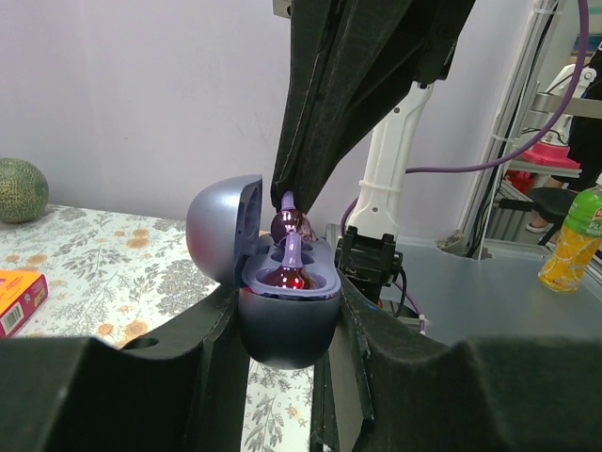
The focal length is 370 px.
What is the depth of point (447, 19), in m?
0.133
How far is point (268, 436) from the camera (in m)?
0.376
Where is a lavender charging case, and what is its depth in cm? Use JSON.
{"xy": [287, 324], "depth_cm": 8.9}
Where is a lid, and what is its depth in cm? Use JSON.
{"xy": [224, 212], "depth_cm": 9.0}
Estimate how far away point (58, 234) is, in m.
0.693
